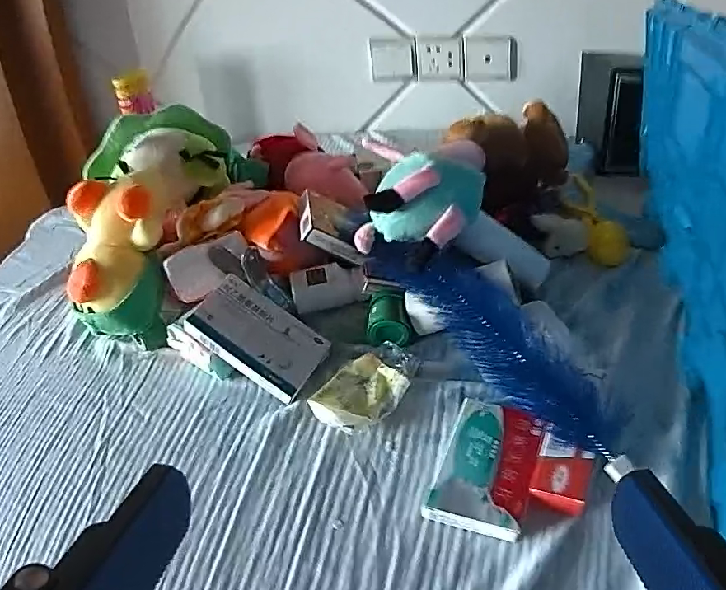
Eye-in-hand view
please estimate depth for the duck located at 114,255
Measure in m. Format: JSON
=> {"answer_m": 0.469}
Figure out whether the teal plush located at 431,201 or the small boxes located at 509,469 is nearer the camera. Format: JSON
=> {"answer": "small boxes"}
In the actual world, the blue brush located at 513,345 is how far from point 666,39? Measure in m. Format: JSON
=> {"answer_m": 0.348}
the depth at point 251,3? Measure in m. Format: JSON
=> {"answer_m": 0.811}
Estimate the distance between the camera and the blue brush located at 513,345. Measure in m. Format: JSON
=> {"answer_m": 0.394}
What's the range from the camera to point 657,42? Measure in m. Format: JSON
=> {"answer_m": 0.440}
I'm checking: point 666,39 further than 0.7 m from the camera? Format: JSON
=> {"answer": false}
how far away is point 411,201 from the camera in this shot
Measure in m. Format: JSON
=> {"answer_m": 0.413}
